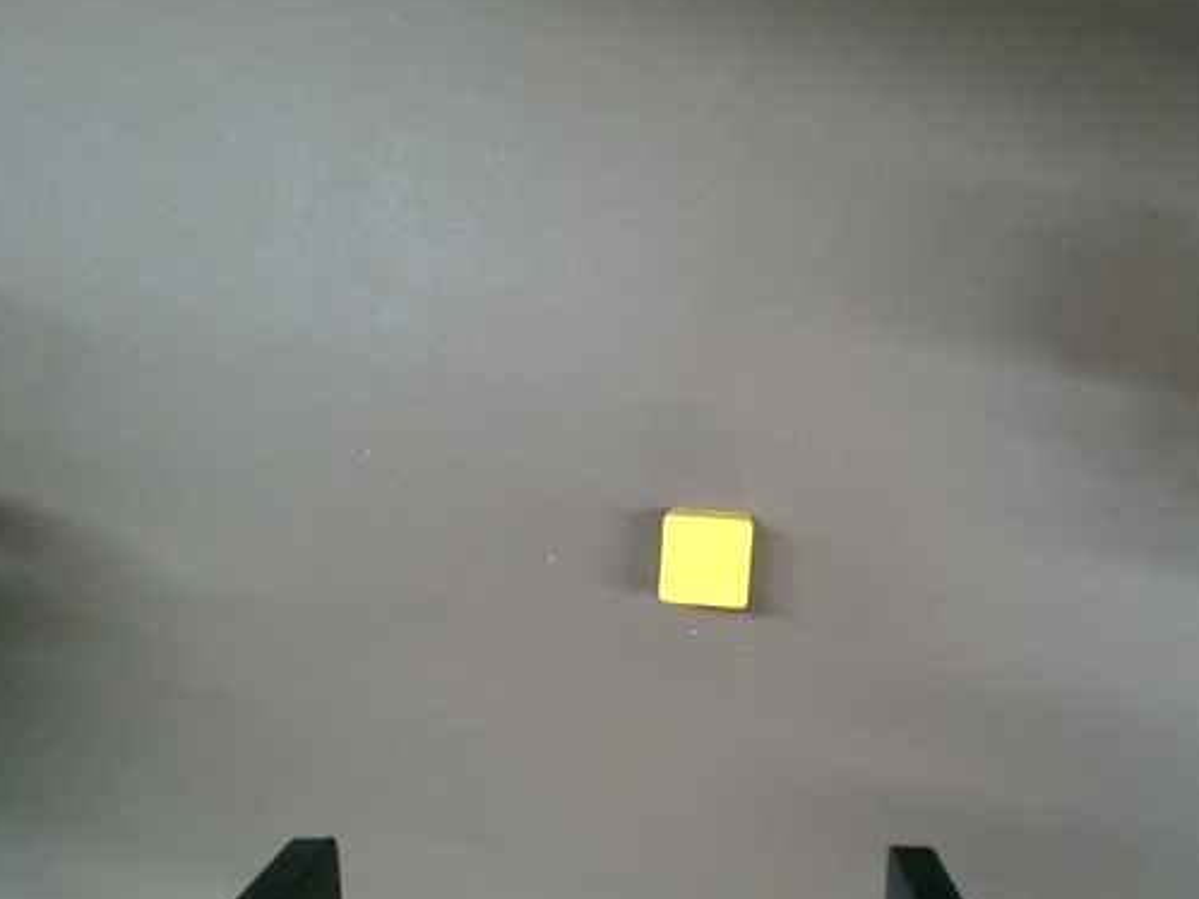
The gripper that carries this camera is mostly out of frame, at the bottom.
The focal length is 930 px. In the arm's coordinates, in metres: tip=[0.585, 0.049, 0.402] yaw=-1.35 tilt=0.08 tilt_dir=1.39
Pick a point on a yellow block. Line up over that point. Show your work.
Yellow block: at (707, 544)
Spot straight below the gripper: (705, 581)
Offset right in the picture ≈ 0.001 m
Offset up in the picture ≈ 0.021 m
Picture right, in the arm's axes = (cos(yaw), sin(yaw)) = (cos(-1.35), sin(-1.35)) = (0.219, -0.976)
Picture up, in the arm's axes = (-sin(yaw), cos(yaw)) = (0.976, 0.219)
Move = offset right · picture right + offset up · picture up = 0.001 · (0.219, -0.976) + 0.021 · (0.976, 0.219) = (0.021, 0.004) m
Goal = tip + move = (0.585, 0.049) + (0.021, 0.004) = (0.606, 0.053) m
Length of the move = √(0.021² + 0.004²) = 0.021 m
Already lined up (within 0.02 m)? 0.021 ≥ 0.02, so no
